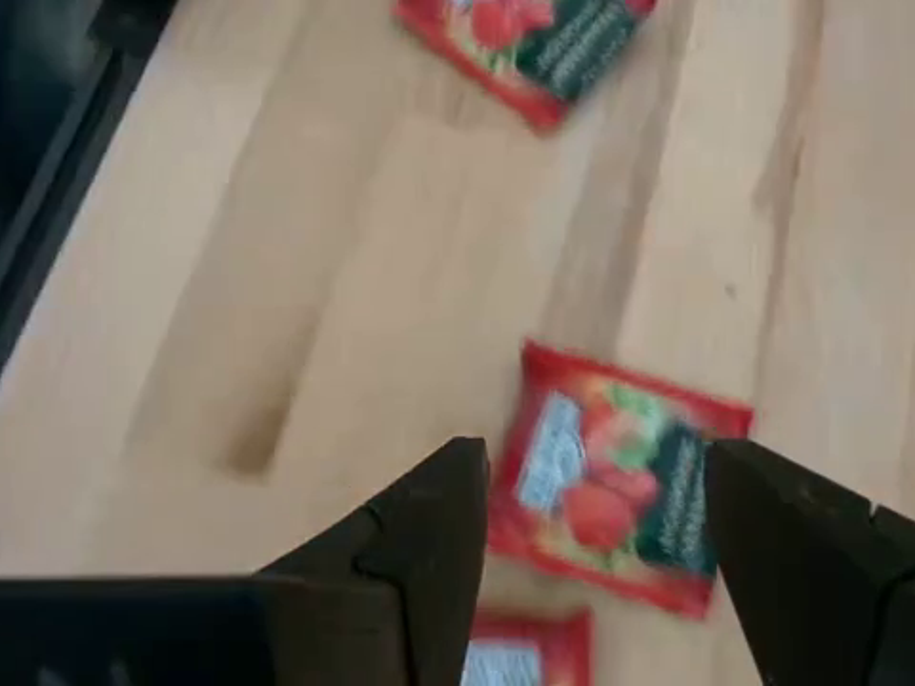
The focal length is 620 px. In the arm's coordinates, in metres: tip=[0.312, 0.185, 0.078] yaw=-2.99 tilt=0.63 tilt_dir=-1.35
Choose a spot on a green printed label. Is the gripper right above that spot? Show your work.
Green printed label: at (677, 507)
Spot straight below the gripper: (583, 477)
Error right in the image ≈ 0.028 m
Error up in the image ≈ -0.009 m
Image right, in the arm's axes = (cos(yaw), sin(yaw)) = (cos(-2.99), sin(-2.99)) = (-0.989, -0.151)
Image up, in the arm's axes = (-sin(yaw), cos(yaw)) = (0.151, -0.989)
Move = error right · image right + error up · image up = 0.028 · (-0.989, -0.151) + (-0.009) · (0.151, -0.989) = (-0.029, 0.005) m
New position = tip + move = (0.312, 0.185) + (-0.029, 0.005) = (0.283, 0.190) m
Length of the move = √((-0.029)² + 0.005²) = 0.029 m
Lined up (within 0.02 m)? 0.029 ≥ 0.02, so no
